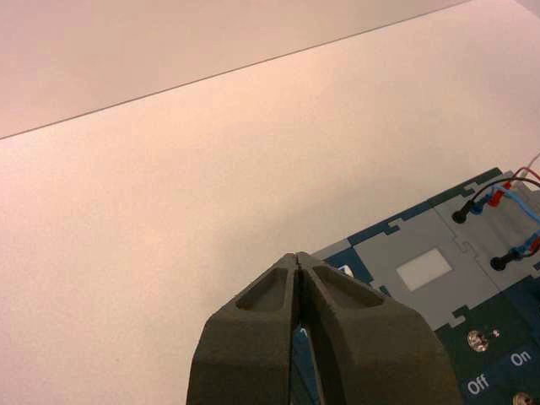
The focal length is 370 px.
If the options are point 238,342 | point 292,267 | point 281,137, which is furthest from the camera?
point 281,137

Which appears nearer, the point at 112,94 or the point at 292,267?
the point at 292,267

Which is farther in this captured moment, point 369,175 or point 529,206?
point 369,175

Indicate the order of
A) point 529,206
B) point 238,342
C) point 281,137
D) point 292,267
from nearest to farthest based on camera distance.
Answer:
1. point 238,342
2. point 292,267
3. point 529,206
4. point 281,137

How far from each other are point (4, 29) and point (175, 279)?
348 mm

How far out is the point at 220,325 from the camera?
0.266ft

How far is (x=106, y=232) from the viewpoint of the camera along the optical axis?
0.447m

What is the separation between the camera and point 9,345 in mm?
381

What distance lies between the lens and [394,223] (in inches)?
14.30

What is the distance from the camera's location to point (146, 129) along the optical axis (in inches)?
20.88

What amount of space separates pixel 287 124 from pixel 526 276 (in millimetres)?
346

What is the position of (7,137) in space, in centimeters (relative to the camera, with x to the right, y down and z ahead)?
(-37.5, -9.4, 52.0)

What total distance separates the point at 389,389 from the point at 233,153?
45.9cm

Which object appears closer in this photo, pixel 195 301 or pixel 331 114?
pixel 195 301

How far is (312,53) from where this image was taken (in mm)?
618

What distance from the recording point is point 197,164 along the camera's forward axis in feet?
1.639

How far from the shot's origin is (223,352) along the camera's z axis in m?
0.072

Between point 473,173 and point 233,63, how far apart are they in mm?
393

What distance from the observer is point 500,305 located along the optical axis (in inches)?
12.68

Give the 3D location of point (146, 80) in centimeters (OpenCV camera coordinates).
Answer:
(-18.3, -18.1, 54.2)

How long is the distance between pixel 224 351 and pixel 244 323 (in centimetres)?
1.0

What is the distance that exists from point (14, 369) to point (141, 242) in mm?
177

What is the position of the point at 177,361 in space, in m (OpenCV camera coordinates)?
(-0.095, 0.165, 0.376)
